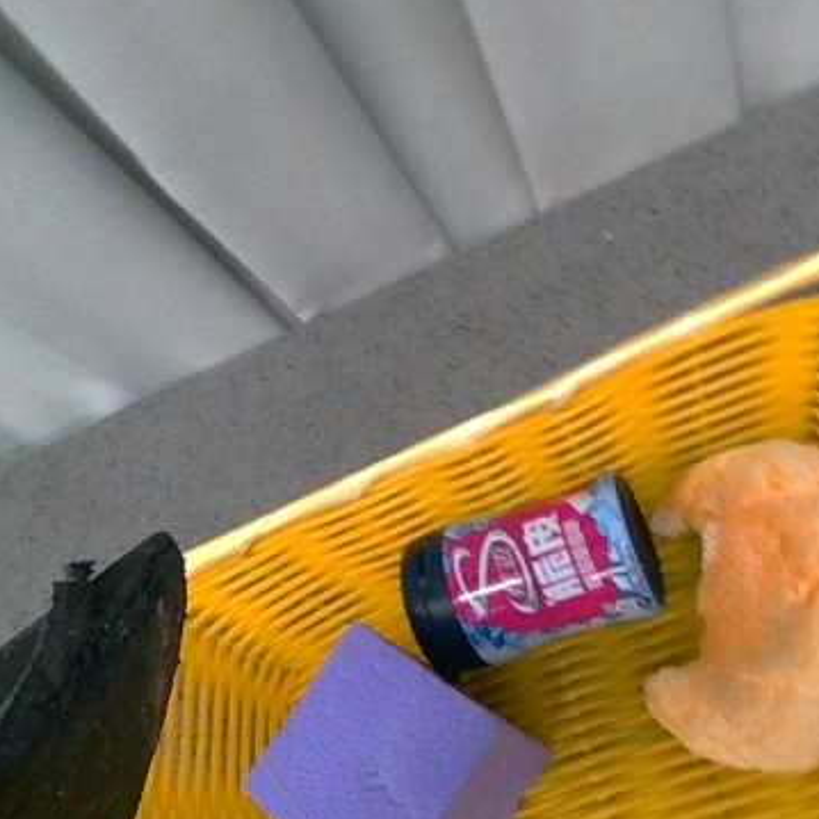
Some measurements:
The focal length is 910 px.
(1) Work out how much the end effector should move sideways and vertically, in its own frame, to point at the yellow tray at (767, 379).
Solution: Right 9.0 centimeters and down 7.8 centimeters
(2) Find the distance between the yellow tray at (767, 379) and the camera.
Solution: 30.4 centimeters
